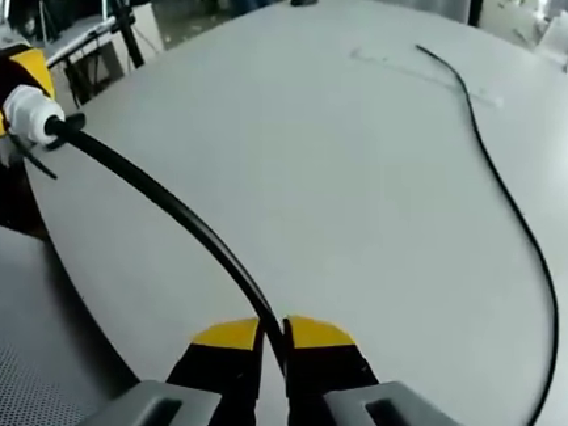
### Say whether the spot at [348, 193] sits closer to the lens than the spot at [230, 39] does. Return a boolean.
true

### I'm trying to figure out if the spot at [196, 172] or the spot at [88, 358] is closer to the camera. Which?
the spot at [88, 358]

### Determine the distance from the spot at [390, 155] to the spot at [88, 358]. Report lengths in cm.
38.9 cm

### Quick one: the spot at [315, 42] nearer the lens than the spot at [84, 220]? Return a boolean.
false

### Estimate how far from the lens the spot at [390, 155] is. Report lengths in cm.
30.3 cm

